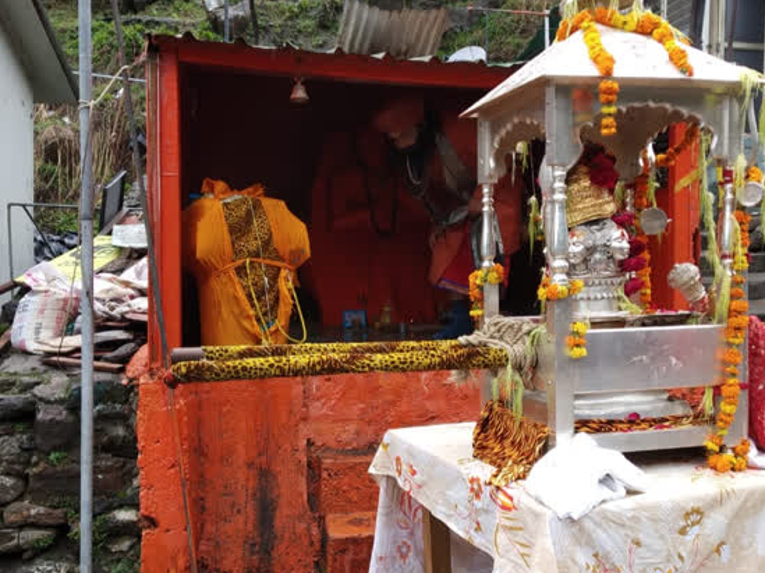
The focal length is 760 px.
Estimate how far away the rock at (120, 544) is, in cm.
413.7
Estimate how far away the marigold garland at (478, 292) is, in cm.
260.9
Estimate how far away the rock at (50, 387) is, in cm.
415.6
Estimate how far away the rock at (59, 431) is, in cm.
409.8
